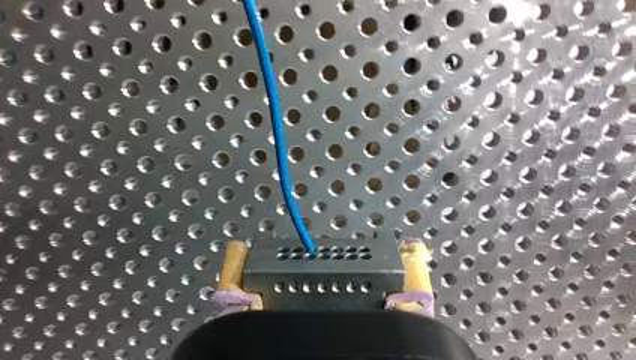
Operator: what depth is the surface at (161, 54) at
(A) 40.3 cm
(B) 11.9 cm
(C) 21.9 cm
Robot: (C) 21.9 cm
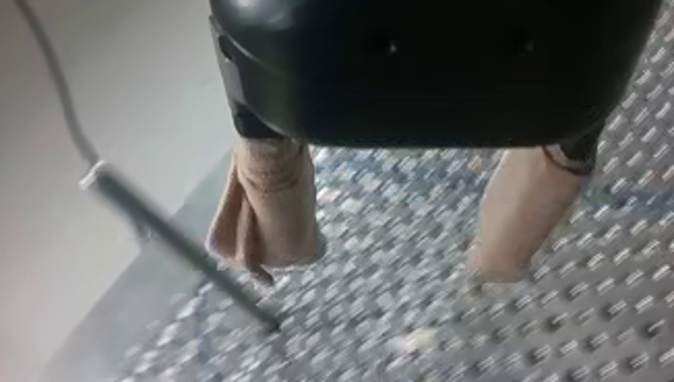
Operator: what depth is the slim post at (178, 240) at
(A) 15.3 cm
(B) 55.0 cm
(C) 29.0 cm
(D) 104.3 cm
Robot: (C) 29.0 cm
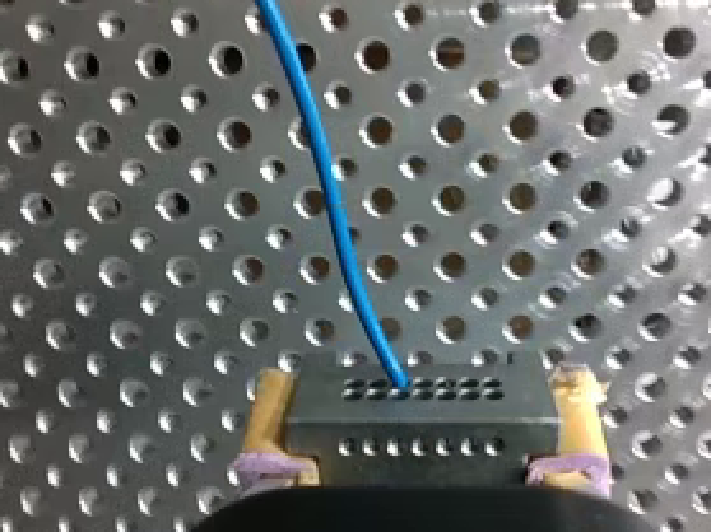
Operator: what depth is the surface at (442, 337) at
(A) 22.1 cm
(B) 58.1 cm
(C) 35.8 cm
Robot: (A) 22.1 cm
